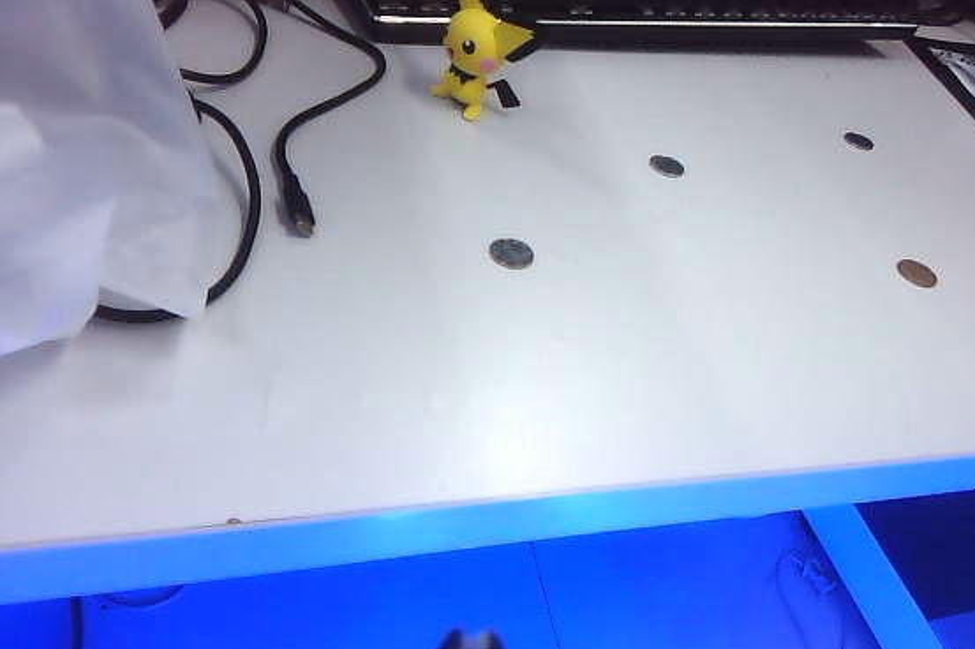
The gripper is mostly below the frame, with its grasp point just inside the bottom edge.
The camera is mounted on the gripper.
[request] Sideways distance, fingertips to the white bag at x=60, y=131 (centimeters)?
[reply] left by 16.2
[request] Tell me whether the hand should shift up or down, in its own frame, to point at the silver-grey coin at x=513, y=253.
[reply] down
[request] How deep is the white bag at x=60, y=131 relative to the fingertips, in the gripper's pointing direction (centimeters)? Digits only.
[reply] 21.0
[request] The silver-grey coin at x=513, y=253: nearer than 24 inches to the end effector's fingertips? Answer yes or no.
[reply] Yes
